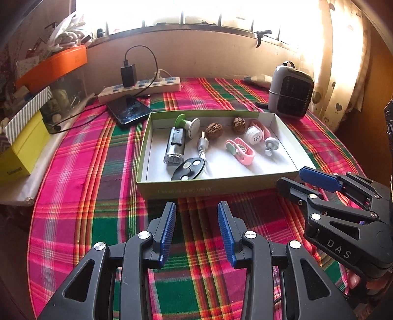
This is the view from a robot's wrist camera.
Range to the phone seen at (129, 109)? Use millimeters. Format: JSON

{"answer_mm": 304}

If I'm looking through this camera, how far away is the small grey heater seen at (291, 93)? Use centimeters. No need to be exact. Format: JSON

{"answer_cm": 27}

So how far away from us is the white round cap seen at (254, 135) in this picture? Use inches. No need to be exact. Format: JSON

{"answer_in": 9}

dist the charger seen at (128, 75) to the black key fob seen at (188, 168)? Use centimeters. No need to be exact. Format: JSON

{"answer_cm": 36}

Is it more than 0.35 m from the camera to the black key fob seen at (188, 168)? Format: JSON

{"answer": false}

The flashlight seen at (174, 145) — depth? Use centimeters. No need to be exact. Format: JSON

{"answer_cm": 20}

